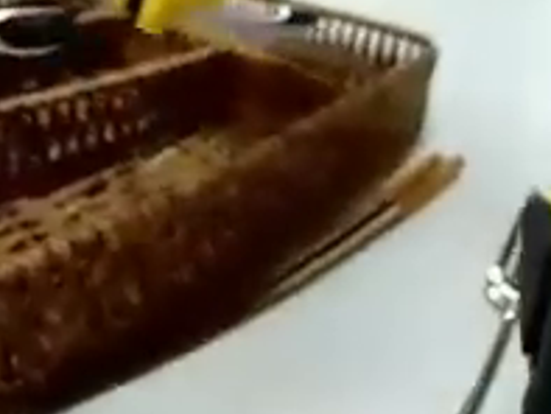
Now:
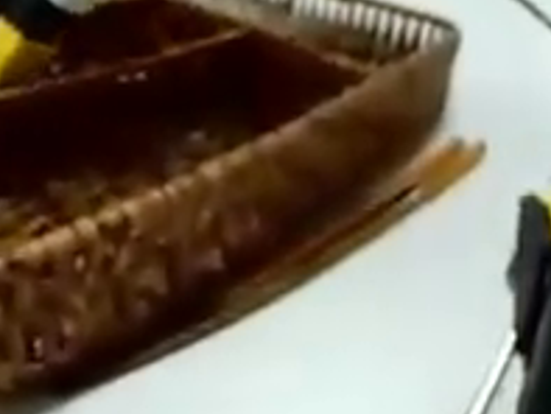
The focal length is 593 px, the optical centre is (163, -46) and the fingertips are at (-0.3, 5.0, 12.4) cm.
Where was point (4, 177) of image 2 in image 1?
out of view
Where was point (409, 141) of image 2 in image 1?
[388, 157]
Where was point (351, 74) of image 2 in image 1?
[328, 90]
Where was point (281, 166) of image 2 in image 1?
[258, 182]
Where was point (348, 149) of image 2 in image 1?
[325, 165]
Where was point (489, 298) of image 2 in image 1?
[468, 316]
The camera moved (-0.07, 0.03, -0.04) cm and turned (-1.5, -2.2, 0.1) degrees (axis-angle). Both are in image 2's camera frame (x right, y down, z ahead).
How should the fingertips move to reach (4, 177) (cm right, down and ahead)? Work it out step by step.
Same point in image 1: out of view, so can't triangulate
Depth by eye ≈ 20.9 cm
Right of the camera ≈ -6.1 cm
Down from the camera ≈ 8.5 cm
Offset = (right, down, depth) − fingertips = (-6.1, 8.5, 20.9) − (-0.3, 5.0, 12.4) = (-5.8, 3.5, 8.5) cm
Would the fingertips close on that exact spot? no
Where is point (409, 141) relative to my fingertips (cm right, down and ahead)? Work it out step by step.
Same point in image 1: (388, 157)
Lens distortion: too large to triangulate
Depth by eye ≈ 26.0 cm
Right of the camera ≈ 11.9 cm
Down from the camera ≈ 9.0 cm
Offset = (right, down, depth) − fingertips = (11.9, 9.0, 26.0) − (-0.3, 5.0, 12.4) = (12.2, 4.0, 13.6) cm
Would the fingertips close on that exact spot? no
